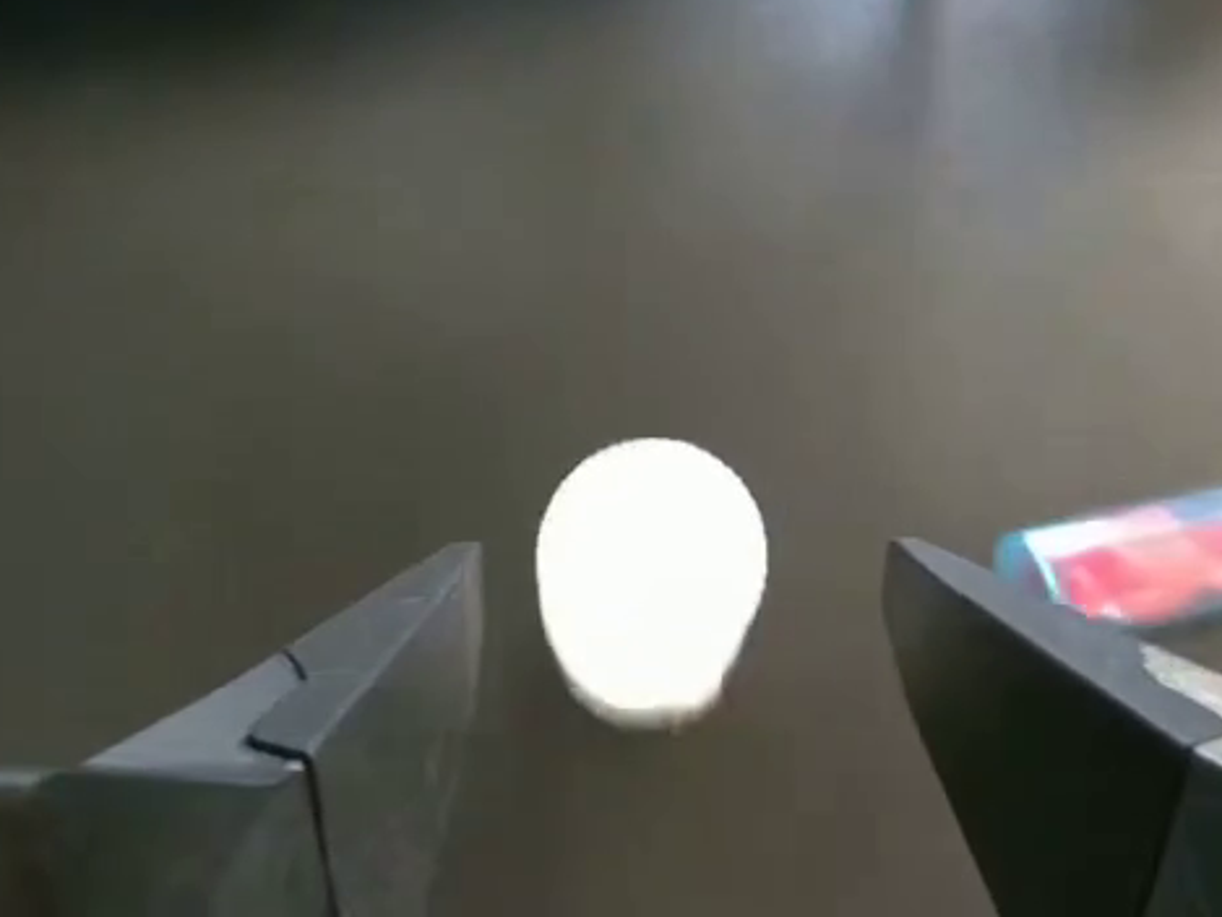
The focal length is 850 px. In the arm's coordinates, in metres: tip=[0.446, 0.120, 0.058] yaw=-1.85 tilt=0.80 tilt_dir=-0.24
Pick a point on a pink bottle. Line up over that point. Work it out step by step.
Pink bottle: pixel (1189, 550)
Where the gripper would land: (690, 677)
Offset right in the image ≈ 0.095 m
Offset up in the image ≈ 0.020 m
Image right, in the arm's axes = (cos(yaw), sin(yaw)) = (cos(-1.85), sin(-1.85)) = (-0.276, -0.961)
Image up, in the arm's axes = (-sin(yaw), cos(yaw)) = (0.961, -0.276)
Move = offset right × image right + offset up × image up = 0.095 × (-0.276, -0.961) + 0.020 × (0.961, -0.276) = (-0.007, -0.097) m
New position = tip + move = (0.446, 0.120) + (-0.007, -0.097) = (0.439, 0.023) m
Length of the move = √((-0.007)² + (-0.097)²) = 0.097 m
Lined up already (within 0.02 m)? 0.097 ≥ 0.02, so no
